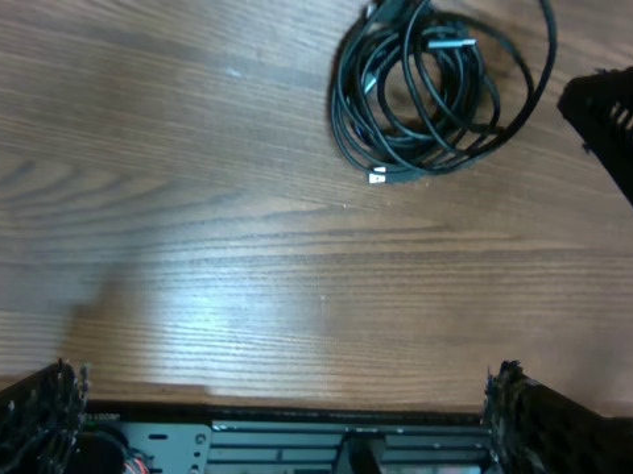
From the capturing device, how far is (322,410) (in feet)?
1.378

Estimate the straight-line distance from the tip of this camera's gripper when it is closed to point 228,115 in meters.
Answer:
0.235

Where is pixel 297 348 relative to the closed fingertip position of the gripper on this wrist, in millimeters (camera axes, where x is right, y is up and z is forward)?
(-11, -66, 289)

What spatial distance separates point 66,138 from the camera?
0.272 meters

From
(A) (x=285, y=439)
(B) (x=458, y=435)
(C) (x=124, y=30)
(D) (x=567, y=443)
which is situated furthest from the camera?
(B) (x=458, y=435)

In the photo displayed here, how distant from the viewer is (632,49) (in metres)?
0.344

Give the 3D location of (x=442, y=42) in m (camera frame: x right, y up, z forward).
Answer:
(0.082, 0.128, 0.286)

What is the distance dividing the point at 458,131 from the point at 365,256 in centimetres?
12.1

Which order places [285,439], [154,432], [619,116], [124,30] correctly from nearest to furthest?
1. [619,116]
2. [124,30]
3. [154,432]
4. [285,439]

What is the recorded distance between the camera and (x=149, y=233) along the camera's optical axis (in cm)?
31.1

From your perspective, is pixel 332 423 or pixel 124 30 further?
pixel 332 423

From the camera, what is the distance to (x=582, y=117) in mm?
207

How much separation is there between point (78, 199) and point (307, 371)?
245mm

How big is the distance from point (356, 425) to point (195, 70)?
34.5 cm

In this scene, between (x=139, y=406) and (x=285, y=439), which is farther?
(x=285, y=439)

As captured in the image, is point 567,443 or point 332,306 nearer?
point 567,443

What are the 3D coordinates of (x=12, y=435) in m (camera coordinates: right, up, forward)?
(-0.053, -0.035, 0.071)

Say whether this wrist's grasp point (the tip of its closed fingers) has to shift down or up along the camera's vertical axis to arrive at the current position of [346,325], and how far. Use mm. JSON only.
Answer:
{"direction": "down", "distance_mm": 46}

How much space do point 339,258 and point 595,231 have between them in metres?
0.245

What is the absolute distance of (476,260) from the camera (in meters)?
0.391

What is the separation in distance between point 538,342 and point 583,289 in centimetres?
6.9

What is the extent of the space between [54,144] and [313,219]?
18.9 centimetres

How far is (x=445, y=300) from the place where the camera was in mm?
402

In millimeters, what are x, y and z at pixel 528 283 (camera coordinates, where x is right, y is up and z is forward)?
(200, -44, 417)

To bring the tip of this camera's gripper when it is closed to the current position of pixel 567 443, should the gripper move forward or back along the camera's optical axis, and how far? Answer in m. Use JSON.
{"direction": "back", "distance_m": 0.020}

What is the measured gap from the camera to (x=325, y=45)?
0.289 meters

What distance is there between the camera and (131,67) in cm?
26.6
